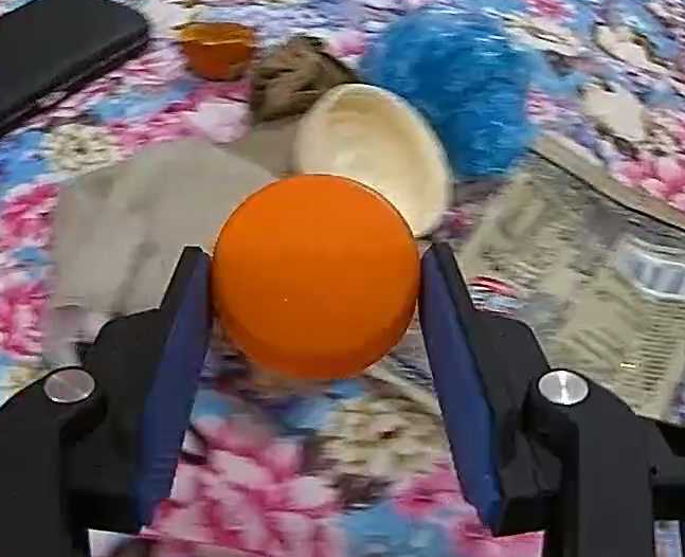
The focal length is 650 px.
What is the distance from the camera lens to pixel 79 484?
0.230 feet

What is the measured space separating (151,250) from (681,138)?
252 millimetres

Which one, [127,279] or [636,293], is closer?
[127,279]

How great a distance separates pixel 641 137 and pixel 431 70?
115mm

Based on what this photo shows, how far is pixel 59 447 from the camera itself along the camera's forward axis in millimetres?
71

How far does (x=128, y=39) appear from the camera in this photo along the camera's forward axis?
30.5 centimetres

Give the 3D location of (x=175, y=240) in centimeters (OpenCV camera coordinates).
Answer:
(-5.2, -1.1, 20.2)

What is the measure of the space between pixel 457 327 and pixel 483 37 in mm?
202

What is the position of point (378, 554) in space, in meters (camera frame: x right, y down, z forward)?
(0.010, 0.076, 0.166)

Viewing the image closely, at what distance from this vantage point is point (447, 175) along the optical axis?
264 mm

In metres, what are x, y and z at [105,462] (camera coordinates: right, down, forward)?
(-0.028, 0.023, 0.074)

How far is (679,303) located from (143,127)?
8.97 inches

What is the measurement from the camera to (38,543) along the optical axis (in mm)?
58

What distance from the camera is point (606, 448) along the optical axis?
7.2 centimetres

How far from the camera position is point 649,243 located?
226mm

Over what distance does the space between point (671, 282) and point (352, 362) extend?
0.488 feet

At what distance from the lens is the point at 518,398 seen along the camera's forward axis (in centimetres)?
8.5

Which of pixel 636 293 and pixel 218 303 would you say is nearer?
pixel 218 303

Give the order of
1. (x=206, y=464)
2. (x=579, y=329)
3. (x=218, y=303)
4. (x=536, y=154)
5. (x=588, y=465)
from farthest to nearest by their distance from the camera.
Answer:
(x=536, y=154) → (x=579, y=329) → (x=206, y=464) → (x=218, y=303) → (x=588, y=465)

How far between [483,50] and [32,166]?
19.8cm

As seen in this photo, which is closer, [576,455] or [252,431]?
[576,455]

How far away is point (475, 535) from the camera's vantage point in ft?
0.556

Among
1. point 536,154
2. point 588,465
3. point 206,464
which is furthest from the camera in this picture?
point 536,154
